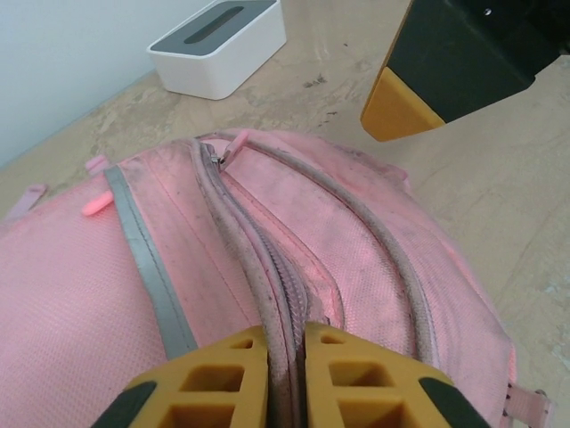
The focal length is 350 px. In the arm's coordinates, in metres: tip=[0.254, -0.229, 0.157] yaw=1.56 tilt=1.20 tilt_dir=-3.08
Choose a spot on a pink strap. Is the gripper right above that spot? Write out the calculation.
Pink strap: pixel (34, 192)
Where the gripper would land: (289, 343)
Offset right in the image ≈ -0.329 m
Offset up in the image ≈ 0.251 m
Image right, in the arm's axes = (cos(yaw), sin(yaw)) = (cos(1.56), sin(1.56)) = (0.011, 1.000)
Image up, in the arm's axes = (-sin(yaw), cos(yaw)) = (-1.000, 0.011)
Move = offset right × image right + offset up × image up = -0.329 × (0.011, 1.000) + 0.251 × (-1.000, 0.011) = (-0.255, -0.326) m
Goal = tip + move = (0.254, -0.229) + (-0.255, -0.326) = (-0.001, -0.555) m
Length of the move = √((-0.255)² + (-0.326)²) = 0.414 m
Lined up (within 0.02 m)? 0.414 ≥ 0.02, so no
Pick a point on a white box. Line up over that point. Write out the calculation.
White box: pixel (224, 45)
Where the gripper would land: (289, 343)
Offset right in the image ≈ -0.093 m
Offset up in the image ≈ 0.407 m
Image right, in the arm's axes = (cos(yaw), sin(yaw)) = (cos(1.56), sin(1.56)) = (0.011, 1.000)
Image up, in the arm's axes = (-sin(yaw), cos(yaw)) = (-1.000, 0.011)
Move = offset right × image right + offset up × image up = -0.093 × (0.011, 1.000) + 0.407 × (-1.000, 0.011) = (-0.408, -0.089) m
Goal = tip + move = (0.254, -0.229) + (-0.408, -0.089) = (-0.154, -0.318) m
Length of the move = √((-0.408)² + (-0.089)²) = 0.418 m
Lined up to begin with (within 0.02 m)? 0.418 ≥ 0.02, so no
